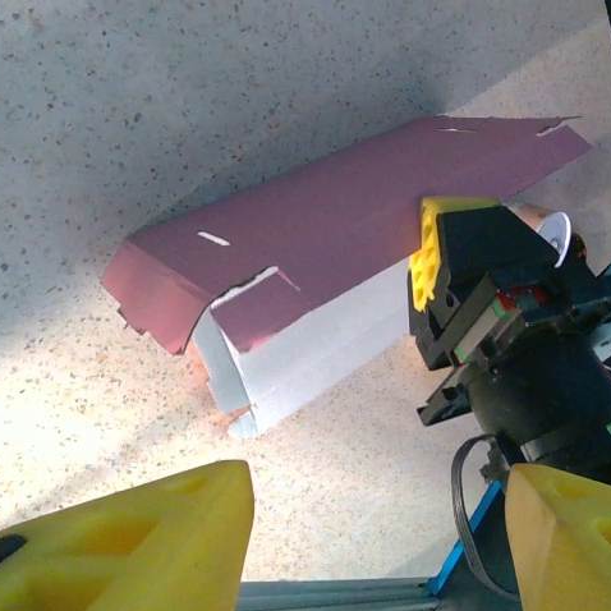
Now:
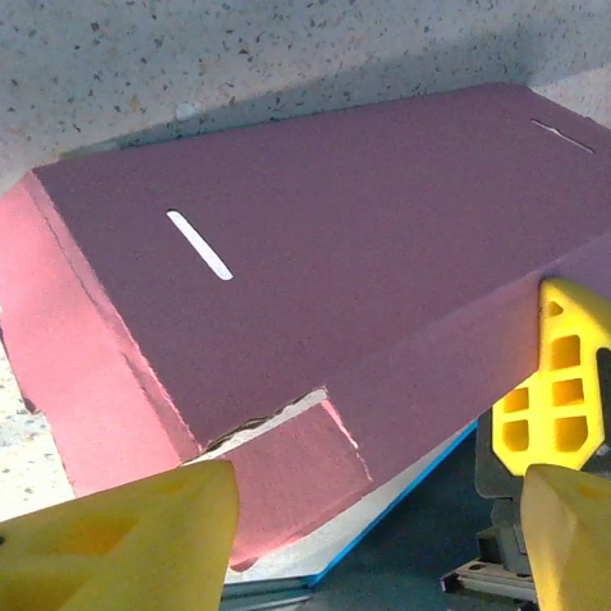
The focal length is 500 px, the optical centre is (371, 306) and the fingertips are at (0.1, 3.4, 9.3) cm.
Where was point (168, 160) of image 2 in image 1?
[197, 215]
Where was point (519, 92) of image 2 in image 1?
[434, 118]
